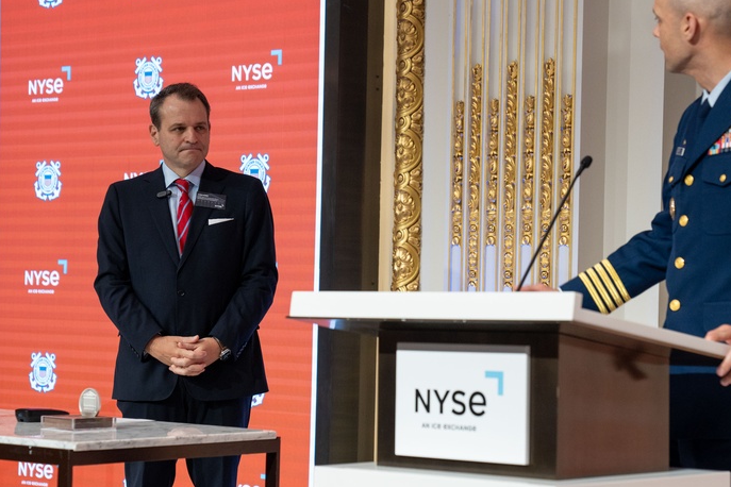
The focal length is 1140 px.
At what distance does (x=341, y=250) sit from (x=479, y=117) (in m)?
0.79

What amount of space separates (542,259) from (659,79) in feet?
2.66

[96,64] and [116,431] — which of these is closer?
[116,431]

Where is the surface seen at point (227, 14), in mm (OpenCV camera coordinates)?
(-615, -1022, 5181)

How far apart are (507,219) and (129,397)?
1.70 meters

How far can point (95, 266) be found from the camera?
5509 mm

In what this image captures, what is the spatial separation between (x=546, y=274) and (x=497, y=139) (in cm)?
58

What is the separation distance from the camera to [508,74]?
14.8 feet

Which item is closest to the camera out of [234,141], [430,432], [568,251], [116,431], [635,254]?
[430,432]

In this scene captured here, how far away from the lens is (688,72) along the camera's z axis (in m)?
2.07

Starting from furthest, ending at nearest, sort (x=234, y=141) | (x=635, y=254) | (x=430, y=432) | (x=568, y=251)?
1. (x=234, y=141)
2. (x=568, y=251)
3. (x=635, y=254)
4. (x=430, y=432)

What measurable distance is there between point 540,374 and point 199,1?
4187 millimetres

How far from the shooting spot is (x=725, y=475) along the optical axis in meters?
1.65

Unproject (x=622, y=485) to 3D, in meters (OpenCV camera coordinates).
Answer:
(0.33, 0.31, 1.43)

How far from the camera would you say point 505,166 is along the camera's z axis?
4.48 meters

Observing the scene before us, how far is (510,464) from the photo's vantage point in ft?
4.62

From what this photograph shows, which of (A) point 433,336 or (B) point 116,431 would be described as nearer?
(A) point 433,336

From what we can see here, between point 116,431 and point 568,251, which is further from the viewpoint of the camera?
point 568,251

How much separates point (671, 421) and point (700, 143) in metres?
0.48

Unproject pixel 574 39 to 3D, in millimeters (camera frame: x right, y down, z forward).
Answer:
(788, -770, 4312)

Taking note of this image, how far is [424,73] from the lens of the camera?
4.76 meters

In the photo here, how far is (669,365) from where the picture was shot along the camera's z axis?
189 cm

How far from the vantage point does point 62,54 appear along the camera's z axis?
18.9 ft
